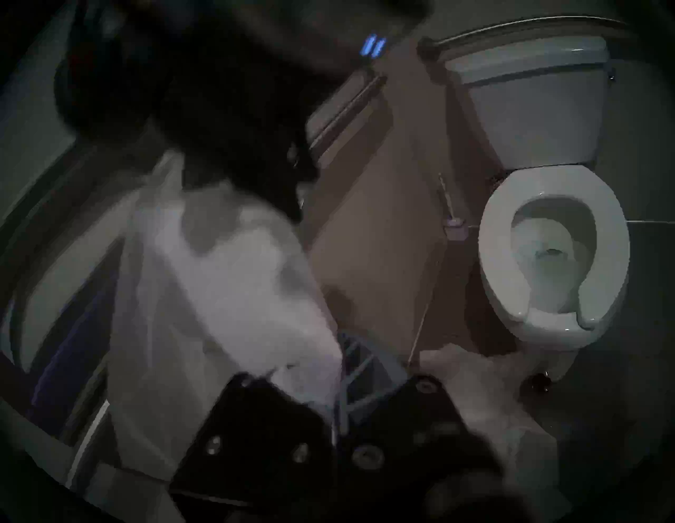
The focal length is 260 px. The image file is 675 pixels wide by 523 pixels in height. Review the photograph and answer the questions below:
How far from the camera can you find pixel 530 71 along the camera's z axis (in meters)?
0.511

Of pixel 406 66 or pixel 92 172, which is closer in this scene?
pixel 92 172

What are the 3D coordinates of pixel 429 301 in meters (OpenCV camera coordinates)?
(0.412, 0.172, 1.118)

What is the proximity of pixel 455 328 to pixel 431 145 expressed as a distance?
29.25 inches

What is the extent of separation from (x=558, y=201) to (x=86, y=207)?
0.993 m

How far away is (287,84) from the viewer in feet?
0.263

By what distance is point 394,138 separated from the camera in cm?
87.8

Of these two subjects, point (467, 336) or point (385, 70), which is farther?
point (467, 336)

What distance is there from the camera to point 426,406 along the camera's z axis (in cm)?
6.8

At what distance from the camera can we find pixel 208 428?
0.063m

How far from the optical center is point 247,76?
7.4 cm

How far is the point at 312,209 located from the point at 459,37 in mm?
705

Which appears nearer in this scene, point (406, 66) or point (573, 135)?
point (573, 135)

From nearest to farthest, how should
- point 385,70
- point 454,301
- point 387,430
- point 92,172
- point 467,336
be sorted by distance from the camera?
point 387,430, point 92,172, point 385,70, point 467,336, point 454,301

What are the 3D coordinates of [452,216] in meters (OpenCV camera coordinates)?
(0.559, -0.223, 1.206)

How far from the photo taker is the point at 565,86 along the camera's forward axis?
1.604 feet

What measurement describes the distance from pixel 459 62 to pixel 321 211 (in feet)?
2.029

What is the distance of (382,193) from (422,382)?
795 mm

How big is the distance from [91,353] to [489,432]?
0.898 metres

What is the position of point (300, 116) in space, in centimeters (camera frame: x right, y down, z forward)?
(-1.5, -6.1, 10.2)

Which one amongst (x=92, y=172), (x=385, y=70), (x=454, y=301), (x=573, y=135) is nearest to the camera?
(x=92, y=172)

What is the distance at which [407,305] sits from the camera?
96.3 cm

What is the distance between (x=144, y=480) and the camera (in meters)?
0.300
